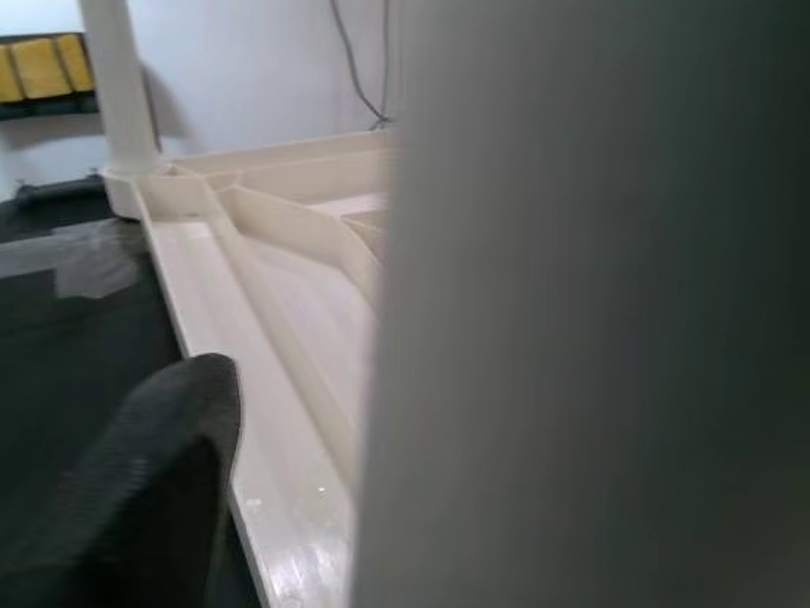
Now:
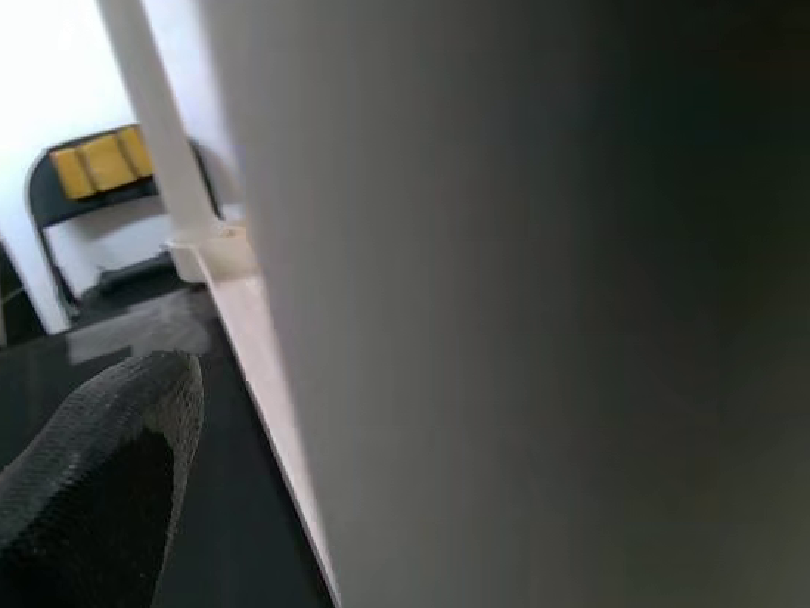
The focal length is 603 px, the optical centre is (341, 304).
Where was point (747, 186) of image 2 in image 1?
out of view
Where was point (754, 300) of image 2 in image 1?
out of view
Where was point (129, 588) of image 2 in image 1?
on the gripper
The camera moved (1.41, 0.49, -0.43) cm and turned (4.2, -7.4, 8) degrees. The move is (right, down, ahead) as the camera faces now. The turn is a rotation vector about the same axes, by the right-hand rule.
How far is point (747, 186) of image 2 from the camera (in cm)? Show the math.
In image 1: out of view, so can't triangulate
Estimated depth ≈ 5.5 cm
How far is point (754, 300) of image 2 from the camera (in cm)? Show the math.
In image 1: out of view, so can't triangulate
Estimated depth ≈ 6.0 cm
